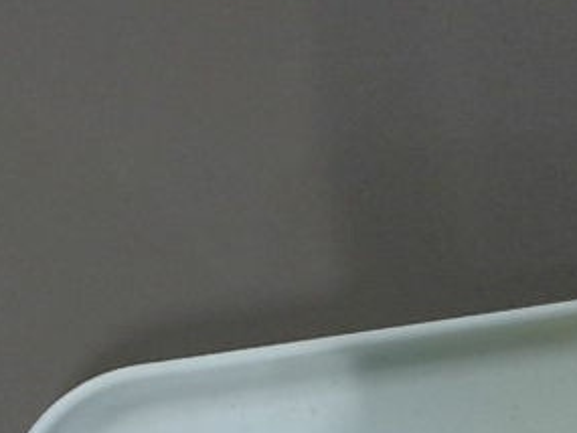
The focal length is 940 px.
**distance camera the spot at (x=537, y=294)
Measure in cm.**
Approx. 23.3 cm.

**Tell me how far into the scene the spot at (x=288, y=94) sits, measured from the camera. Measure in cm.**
Approx. 22.4 cm.

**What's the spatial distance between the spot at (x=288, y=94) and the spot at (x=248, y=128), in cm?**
Approx. 1.3 cm.

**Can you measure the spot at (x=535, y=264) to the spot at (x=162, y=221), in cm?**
Approx. 9.0 cm.

